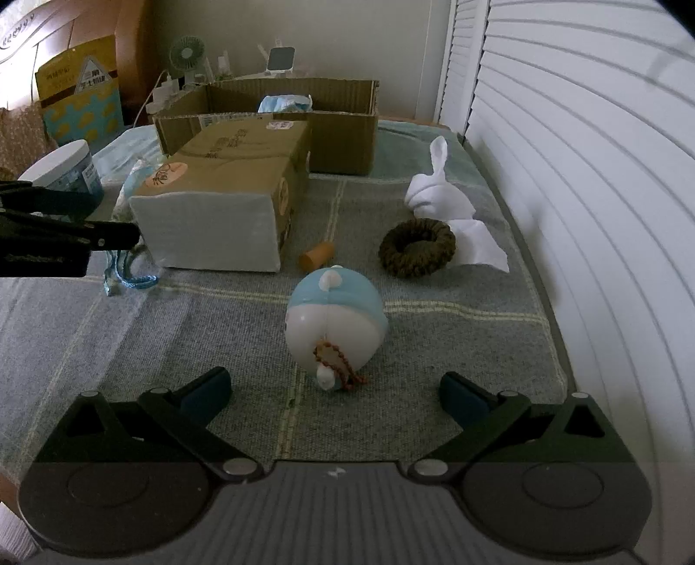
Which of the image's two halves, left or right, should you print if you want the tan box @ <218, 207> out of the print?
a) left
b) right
b
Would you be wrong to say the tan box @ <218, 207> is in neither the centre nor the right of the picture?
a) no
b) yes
a
